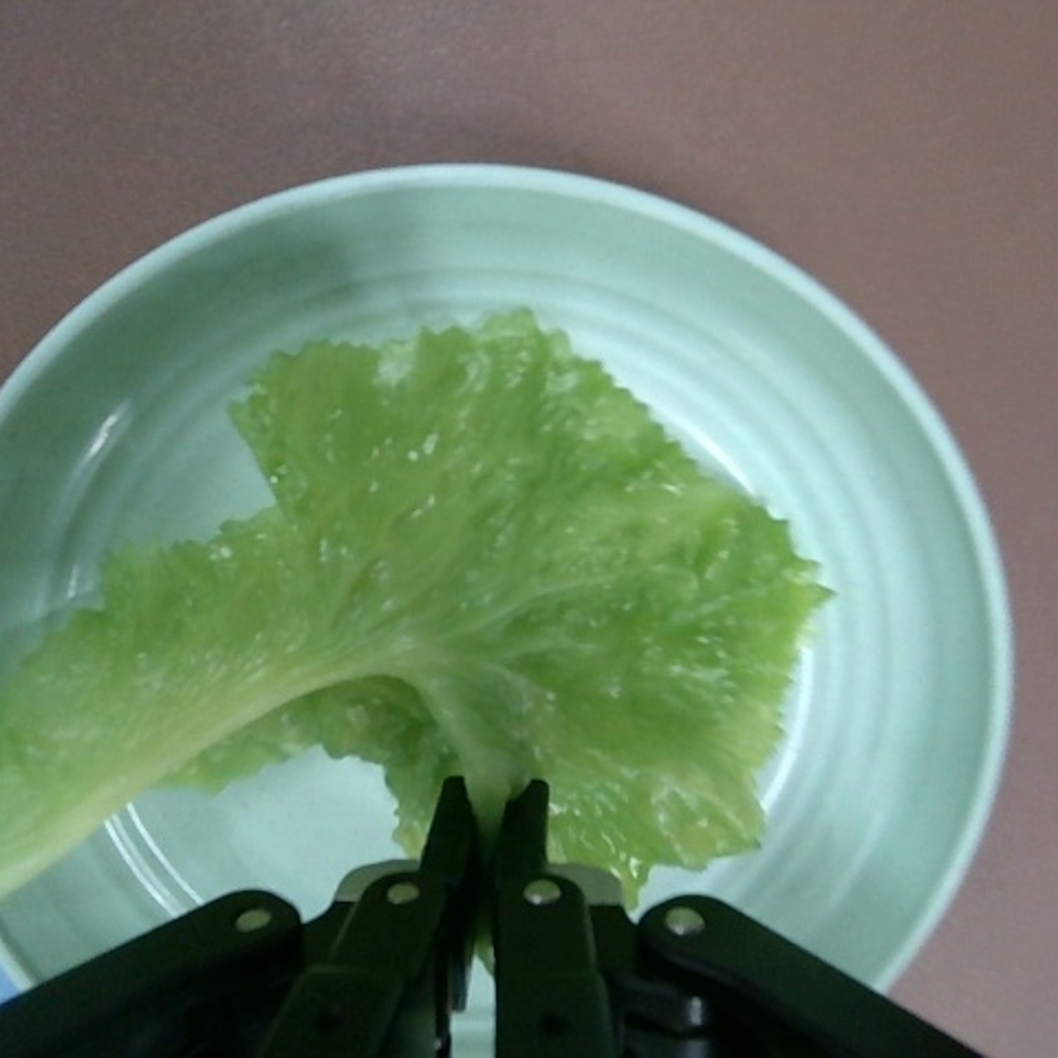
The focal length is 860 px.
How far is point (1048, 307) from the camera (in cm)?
17.0
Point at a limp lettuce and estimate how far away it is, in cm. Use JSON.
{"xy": [492, 585], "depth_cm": 14.8}
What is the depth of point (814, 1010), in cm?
9.3
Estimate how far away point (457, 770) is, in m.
0.153
